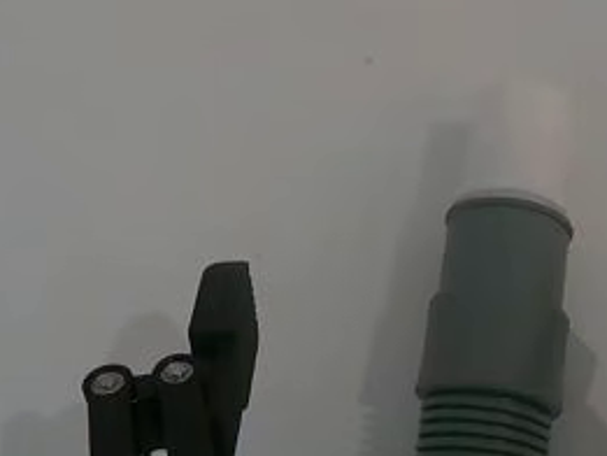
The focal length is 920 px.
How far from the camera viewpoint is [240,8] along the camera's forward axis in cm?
24.1

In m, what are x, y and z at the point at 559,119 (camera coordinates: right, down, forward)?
(0.057, -0.024, 0.198)

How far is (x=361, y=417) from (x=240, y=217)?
0.055 meters

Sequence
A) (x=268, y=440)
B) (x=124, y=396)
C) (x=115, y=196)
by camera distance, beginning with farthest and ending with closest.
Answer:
(x=115, y=196)
(x=268, y=440)
(x=124, y=396)

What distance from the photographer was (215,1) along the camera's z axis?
9.58 inches

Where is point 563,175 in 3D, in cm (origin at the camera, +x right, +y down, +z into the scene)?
(5.8, -1.2, 19.7)

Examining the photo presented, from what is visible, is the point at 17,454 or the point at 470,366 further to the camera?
the point at 17,454

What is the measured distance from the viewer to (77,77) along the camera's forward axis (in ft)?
0.789

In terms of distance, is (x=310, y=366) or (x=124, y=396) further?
(x=310, y=366)

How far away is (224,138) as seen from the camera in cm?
22.5

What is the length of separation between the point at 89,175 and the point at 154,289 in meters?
0.036

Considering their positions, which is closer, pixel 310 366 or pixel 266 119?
pixel 310 366

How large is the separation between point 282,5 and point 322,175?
5.2cm

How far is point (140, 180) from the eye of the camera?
0.734ft

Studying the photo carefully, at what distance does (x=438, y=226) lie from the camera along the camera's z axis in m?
0.205

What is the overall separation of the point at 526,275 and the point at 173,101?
0.107 metres

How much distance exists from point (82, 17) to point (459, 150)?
0.108m

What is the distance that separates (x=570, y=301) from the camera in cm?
19.2

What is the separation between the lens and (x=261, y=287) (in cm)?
20.6

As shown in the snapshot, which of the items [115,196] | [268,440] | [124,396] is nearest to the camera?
[124,396]

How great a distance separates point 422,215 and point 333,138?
3.0cm

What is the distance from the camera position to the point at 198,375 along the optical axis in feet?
0.488

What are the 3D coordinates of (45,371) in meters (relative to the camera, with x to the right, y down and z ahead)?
(-0.055, 0.030, 0.206)
